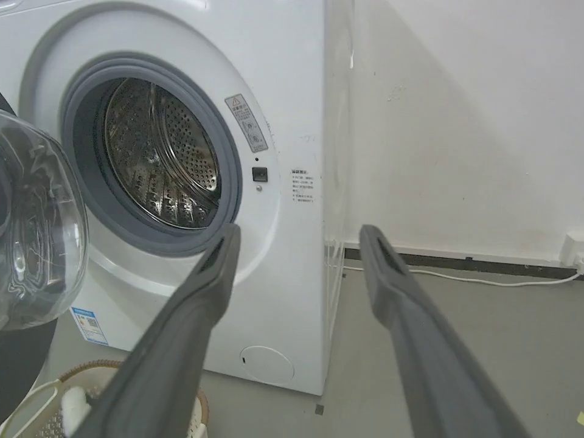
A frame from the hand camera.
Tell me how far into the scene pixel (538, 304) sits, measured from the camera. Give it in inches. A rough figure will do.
32 inches
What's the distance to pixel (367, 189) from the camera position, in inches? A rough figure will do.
37 inches
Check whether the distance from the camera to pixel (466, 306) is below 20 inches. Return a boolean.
false
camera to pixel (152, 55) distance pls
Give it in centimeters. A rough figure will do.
40 centimeters
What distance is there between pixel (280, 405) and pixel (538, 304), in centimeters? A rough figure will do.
75 centimeters
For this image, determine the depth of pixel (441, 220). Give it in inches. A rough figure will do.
36 inches
